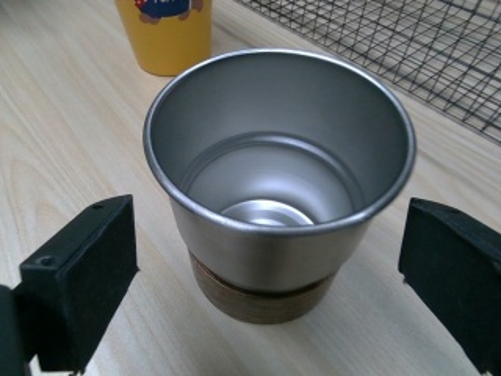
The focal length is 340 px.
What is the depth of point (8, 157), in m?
0.209
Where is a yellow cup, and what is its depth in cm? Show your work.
Location: (166, 24)
Endpoints: (129, 37), (210, 37)
Size in the image = 210 - 129 = 81 px
Actual size ~ 5.8 cm
Depth = focal length * actual size / size in the image = 340 * 5.8 / 81 = 24.3 cm
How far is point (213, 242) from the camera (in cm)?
9.2
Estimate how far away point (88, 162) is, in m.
0.206
